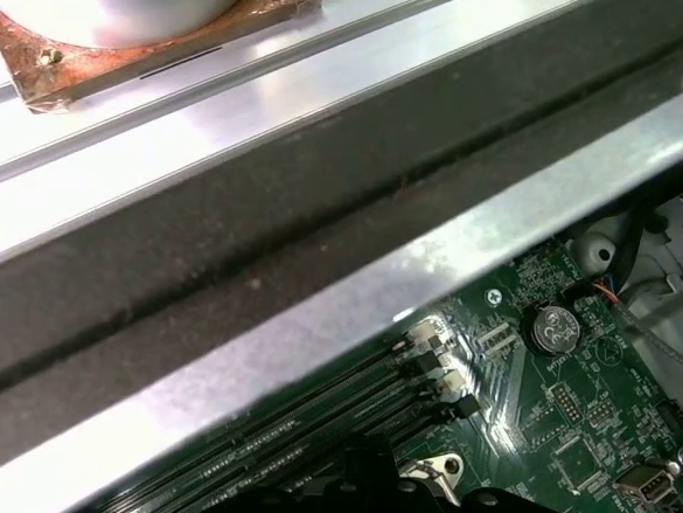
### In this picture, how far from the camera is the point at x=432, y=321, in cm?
Around 19.1 cm.

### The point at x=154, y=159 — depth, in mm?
Around 221 mm.

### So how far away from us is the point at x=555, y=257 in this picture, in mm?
Around 205 mm.

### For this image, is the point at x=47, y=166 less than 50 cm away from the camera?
Yes.

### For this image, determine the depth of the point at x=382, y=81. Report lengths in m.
Around 0.246 m.

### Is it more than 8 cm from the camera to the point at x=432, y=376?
Yes.

